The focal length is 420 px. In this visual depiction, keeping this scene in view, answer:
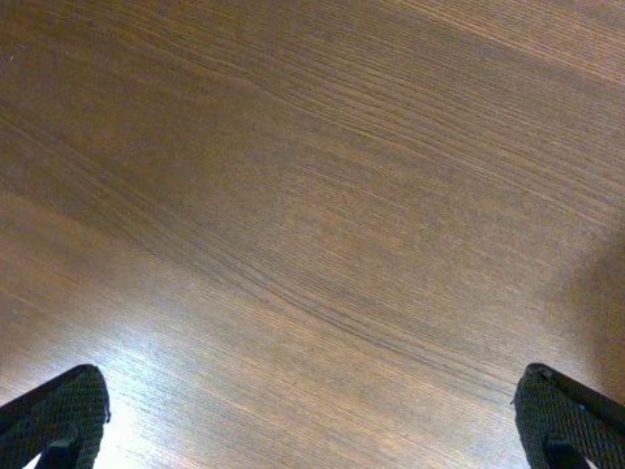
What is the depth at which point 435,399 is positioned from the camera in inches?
14.24

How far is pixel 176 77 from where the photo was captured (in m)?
0.38

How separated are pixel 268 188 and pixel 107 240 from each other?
16.5 cm

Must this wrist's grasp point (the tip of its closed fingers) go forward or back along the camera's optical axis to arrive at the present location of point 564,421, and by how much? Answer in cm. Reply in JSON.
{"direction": "back", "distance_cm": 1.8}

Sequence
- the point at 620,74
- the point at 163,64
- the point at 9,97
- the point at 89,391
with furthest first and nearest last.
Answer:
the point at 9,97, the point at 163,64, the point at 620,74, the point at 89,391

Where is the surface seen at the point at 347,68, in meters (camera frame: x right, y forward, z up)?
(0.029, 0.356, 0.140)

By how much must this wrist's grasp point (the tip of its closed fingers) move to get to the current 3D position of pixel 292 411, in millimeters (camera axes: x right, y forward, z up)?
(-18, 288, -126)

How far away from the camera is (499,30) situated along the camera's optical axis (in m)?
0.34

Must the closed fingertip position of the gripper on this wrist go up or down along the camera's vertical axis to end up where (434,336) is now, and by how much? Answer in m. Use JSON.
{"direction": "down", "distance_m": 0.053}

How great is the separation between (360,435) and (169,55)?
38.1 cm

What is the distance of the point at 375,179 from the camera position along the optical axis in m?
0.36

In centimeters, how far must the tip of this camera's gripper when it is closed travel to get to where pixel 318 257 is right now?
27.5

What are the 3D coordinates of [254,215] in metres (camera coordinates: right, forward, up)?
(-0.051, 0.376, 0.017)

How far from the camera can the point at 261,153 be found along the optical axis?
0.37m

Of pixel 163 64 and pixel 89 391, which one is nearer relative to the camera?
pixel 89 391

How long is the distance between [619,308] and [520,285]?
0.257 ft

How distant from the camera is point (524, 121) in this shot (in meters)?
0.34

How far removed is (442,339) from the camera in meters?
0.36

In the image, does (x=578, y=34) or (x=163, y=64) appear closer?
(x=578, y=34)

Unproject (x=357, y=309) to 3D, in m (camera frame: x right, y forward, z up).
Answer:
(0.039, 0.367, -0.065)

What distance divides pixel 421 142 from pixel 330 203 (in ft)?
0.30

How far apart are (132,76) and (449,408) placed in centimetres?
40.9

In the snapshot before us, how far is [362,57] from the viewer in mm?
353

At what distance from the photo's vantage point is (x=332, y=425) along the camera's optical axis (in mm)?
378

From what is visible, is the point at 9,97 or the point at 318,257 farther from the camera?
the point at 9,97

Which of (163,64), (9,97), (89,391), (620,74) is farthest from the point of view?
(9,97)

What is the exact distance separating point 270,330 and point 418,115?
0.741 feet
